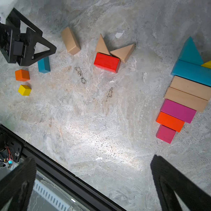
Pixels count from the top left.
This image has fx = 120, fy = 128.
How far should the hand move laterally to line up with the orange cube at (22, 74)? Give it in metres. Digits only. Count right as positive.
-0.228
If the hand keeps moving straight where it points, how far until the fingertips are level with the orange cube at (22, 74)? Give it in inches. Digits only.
12.5
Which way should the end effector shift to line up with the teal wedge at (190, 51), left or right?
right
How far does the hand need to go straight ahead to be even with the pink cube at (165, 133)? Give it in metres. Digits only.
0.150
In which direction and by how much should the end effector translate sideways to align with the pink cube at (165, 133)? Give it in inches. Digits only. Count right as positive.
+6.5
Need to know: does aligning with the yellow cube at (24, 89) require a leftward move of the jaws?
Yep.
